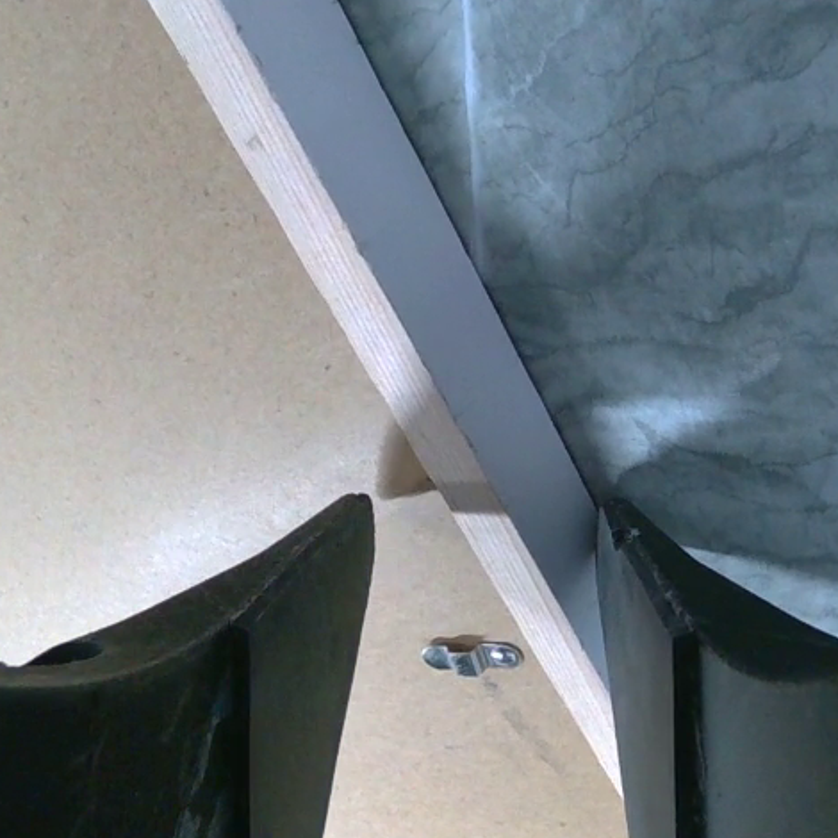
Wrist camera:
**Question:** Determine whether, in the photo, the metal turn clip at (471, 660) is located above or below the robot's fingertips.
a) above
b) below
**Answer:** b

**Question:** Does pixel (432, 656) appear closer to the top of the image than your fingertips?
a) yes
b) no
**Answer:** b

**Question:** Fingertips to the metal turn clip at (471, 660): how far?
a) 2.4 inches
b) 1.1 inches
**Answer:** a

